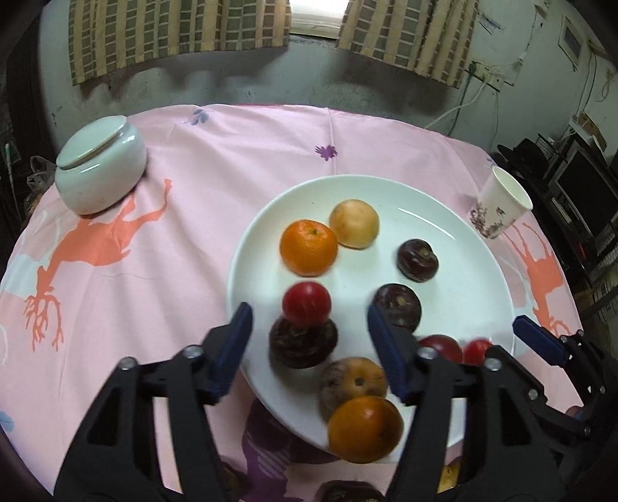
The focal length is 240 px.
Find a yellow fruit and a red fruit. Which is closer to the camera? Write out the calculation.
Yellow fruit: pixel (353, 223), depth ≈ 19.7 cm
Red fruit: pixel (306, 303), depth ≈ 13.1 cm
Comparison: 13.1 < 19.7
Closer to the camera: red fruit
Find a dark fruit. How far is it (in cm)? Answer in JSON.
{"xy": [302, 343], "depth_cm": 13.4}
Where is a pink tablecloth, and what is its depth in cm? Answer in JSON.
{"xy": [232, 154], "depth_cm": 26.8}
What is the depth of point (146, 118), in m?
0.319
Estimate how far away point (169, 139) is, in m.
0.279
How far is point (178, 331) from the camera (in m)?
0.148
